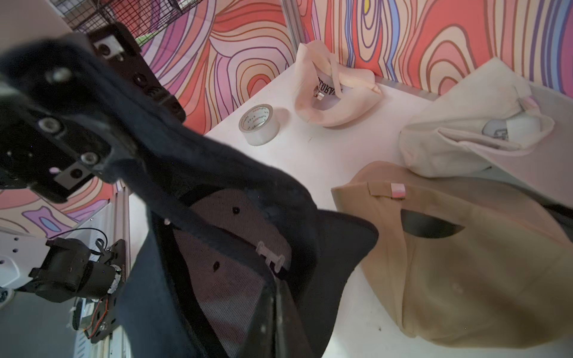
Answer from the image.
how far till the fingertips are even with the tan cap near (x=478, y=287)
Measure in cm. Round it. Digits only. -> 7
Relative to where the hand is now, is the tan cap near (x=478, y=287) left or right? -> right
